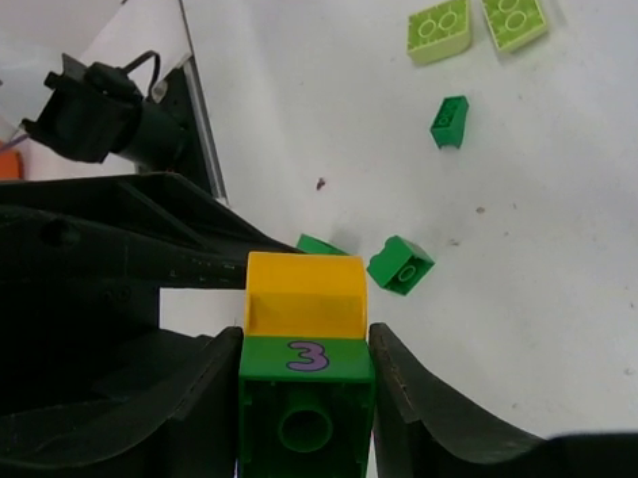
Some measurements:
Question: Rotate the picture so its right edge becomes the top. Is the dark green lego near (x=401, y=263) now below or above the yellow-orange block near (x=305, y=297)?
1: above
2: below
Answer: 1

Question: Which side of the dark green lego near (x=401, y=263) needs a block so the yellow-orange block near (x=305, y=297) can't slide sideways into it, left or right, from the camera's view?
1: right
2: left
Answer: 2

